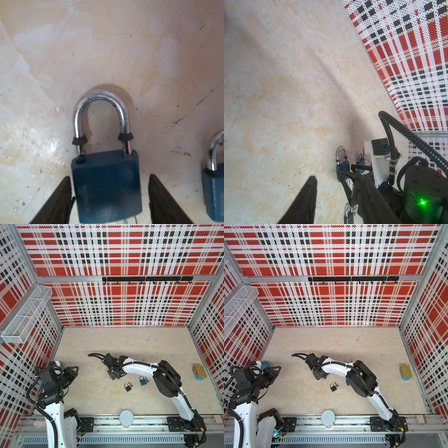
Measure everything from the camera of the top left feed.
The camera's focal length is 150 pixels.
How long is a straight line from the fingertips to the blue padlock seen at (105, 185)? 3 mm
